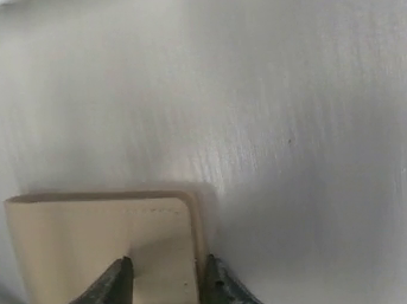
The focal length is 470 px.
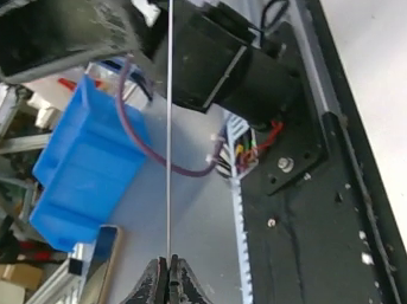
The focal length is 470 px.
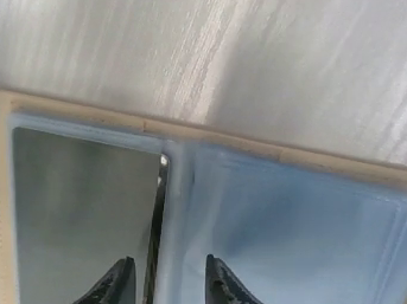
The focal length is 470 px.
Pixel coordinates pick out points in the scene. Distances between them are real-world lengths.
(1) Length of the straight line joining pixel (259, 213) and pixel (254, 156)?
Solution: 0.7 in
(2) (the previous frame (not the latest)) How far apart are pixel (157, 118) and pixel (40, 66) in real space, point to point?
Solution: 21.8 in
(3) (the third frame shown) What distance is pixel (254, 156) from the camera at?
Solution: 5.6 in
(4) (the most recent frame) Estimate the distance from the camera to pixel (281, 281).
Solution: 6.0 in
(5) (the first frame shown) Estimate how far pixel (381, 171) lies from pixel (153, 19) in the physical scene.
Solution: 3.0 in
